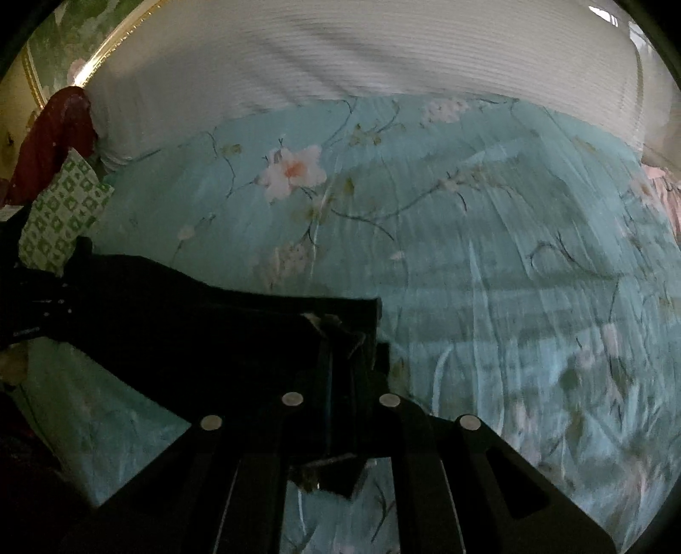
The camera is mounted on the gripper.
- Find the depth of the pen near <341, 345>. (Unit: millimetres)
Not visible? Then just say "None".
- None
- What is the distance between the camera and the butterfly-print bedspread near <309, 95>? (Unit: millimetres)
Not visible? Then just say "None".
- None
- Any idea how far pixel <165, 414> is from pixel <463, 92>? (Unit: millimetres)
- Approx. 547 mm
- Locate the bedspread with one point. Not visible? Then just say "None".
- <510, 255>
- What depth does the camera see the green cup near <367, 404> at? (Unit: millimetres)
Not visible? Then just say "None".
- None
